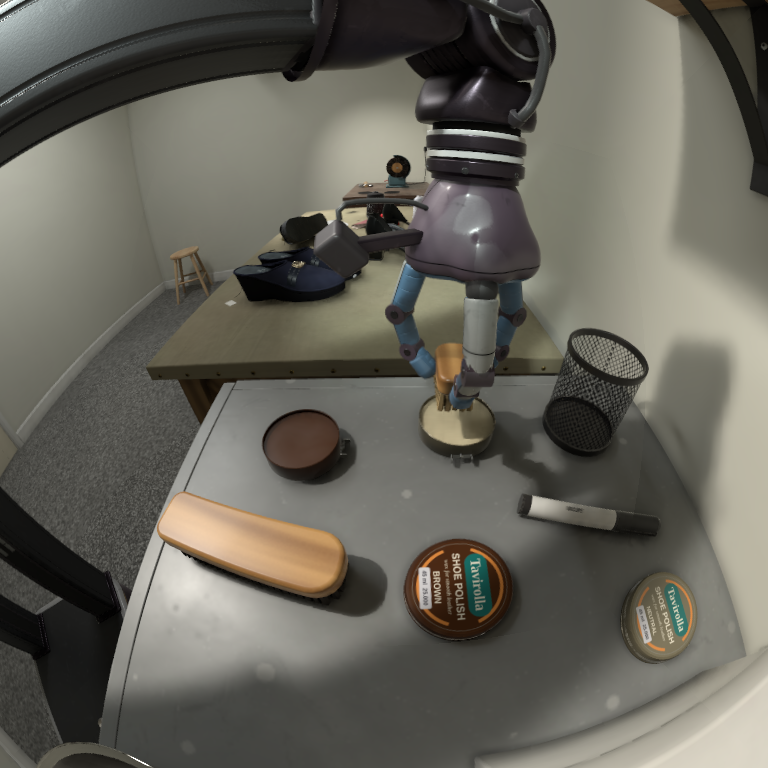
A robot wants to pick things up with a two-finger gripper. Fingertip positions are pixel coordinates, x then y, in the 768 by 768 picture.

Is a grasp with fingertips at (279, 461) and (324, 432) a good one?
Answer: No

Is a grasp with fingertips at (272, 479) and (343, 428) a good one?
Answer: Yes

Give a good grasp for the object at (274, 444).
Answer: [[261, 460], [350, 432]]

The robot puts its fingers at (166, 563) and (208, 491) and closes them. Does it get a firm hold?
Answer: No

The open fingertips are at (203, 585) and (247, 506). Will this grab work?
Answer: Yes

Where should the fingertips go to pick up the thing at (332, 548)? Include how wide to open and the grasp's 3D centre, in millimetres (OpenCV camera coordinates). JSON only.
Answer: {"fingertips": [[196, 578], [284, 518]], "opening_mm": 88, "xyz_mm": [-110, 126, 216]}

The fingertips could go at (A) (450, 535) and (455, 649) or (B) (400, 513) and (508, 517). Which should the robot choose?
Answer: A

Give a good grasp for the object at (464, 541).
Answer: [[405, 559], [513, 616]]

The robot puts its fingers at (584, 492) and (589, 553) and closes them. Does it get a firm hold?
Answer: Yes

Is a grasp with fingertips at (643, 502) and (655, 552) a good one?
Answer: No

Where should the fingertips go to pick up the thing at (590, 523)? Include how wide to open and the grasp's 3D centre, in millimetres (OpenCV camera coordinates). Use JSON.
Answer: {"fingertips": [[589, 540], [590, 504]], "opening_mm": 36, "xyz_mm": [171, 114, 223]}

